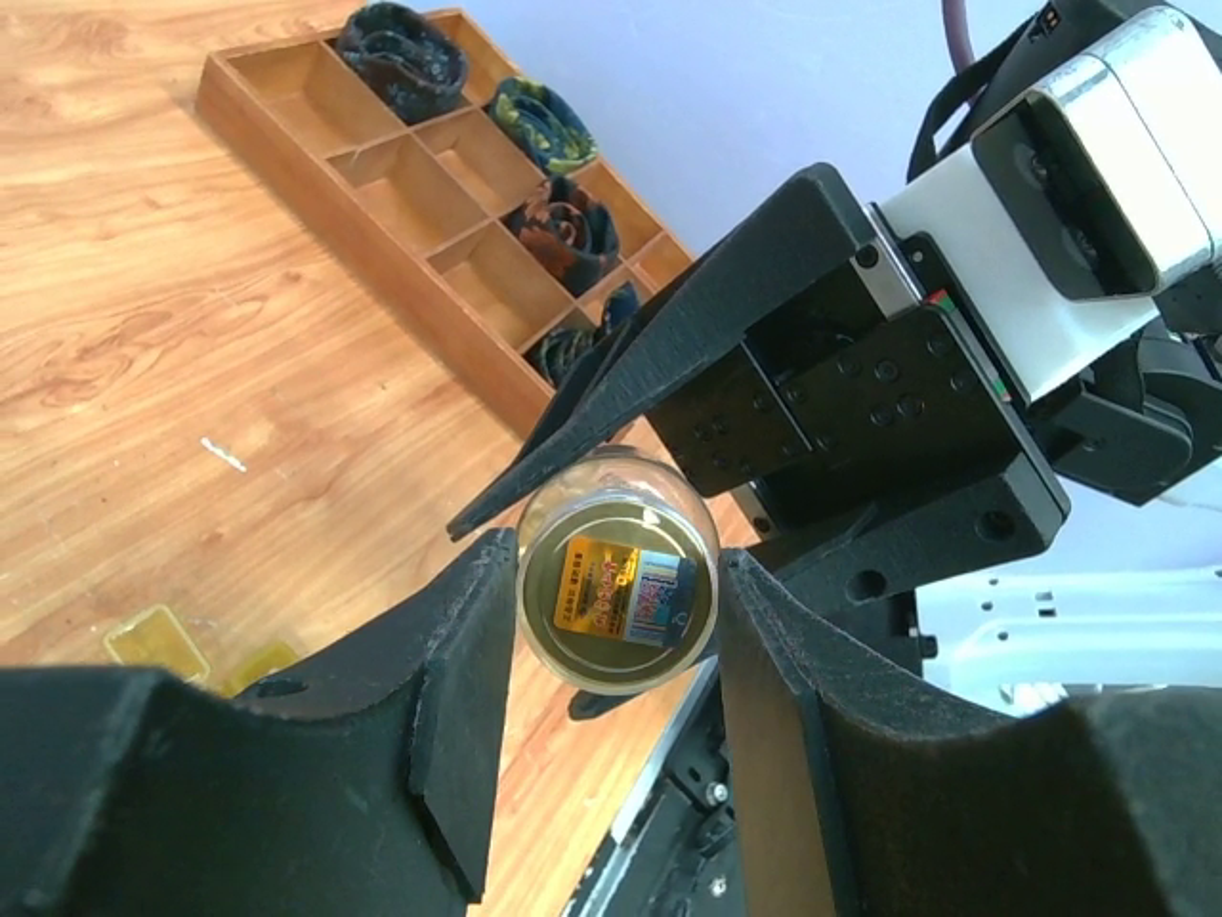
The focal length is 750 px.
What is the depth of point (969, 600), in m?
0.42
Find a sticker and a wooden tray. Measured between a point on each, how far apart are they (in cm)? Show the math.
Sticker: at (625, 593), depth ≈ 14.3 cm
Wooden tray: at (409, 201), depth ≈ 54.0 cm
Offset in the image plane ≈ 26.6 cm
Depth offset = 54.0 - 14.3 = 39.7 cm
Distance = √(offset in the image plane² + depth offset²) = √(26.6² + 39.7²) = 47.8 cm
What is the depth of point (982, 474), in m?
0.17
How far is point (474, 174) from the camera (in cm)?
58.7
